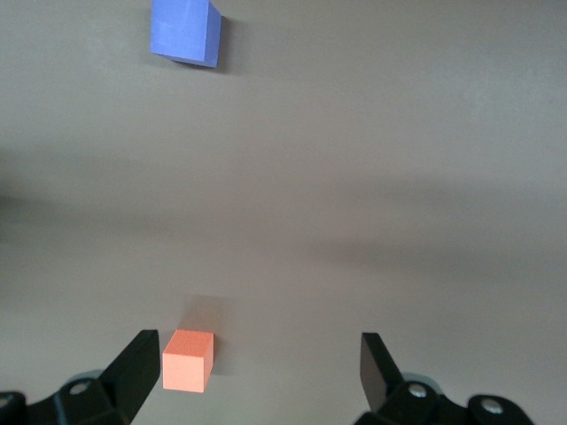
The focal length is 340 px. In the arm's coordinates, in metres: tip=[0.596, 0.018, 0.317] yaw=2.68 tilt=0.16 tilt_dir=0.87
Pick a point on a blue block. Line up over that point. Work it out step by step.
Blue block: pixel (186, 26)
Going straight down, the gripper lands at: (284, 194)
Error right in the image ≈ -0.099 m
Error up in the image ≈ 0.197 m
Image right, in the arm's axes = (cos(yaw), sin(yaw)) = (cos(2.68), sin(2.68)) = (-0.895, 0.445)
Image up, in the arm's axes = (-sin(yaw), cos(yaw)) = (-0.445, -0.895)
Move = error right × image right + error up × image up = -0.099 × (-0.895, 0.445) + 0.197 × (-0.445, -0.895) = (0.001, -0.220) m
New position = tip + move = (0.596, 0.018) + (0.001, -0.220) = (0.597, -0.202) m
Length of the move = √(0.001² + (-0.220)²) = 0.220 m
Already lined up (within 0.02 m)? 0.220 ≥ 0.02, so no
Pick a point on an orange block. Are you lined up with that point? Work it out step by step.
Orange block: pixel (188, 354)
Going straight down, the gripper lands at: (284, 194)
Error right in the image ≈ -0.141 m
Error up in the image ≈ -0.226 m
Image right, in the arm's axes = (cos(yaw), sin(yaw)) = (cos(2.68), sin(2.68)) = (-0.895, 0.445)
Image up, in the arm's axes = (-sin(yaw), cos(yaw)) = (-0.445, -0.895)
Move = error right × image right + error up × image up = -0.141 × (-0.895, 0.445) + (-0.226) × (-0.445, -0.895) = (0.227, 0.140) m
New position = tip + move = (0.596, 0.018) + (0.227, 0.140) = (0.823, 0.158) m
Length of the move = √(0.227² + 0.140²) = 0.267 m
Lined up (within 0.02 m)? 0.267 ≥ 0.02, so no
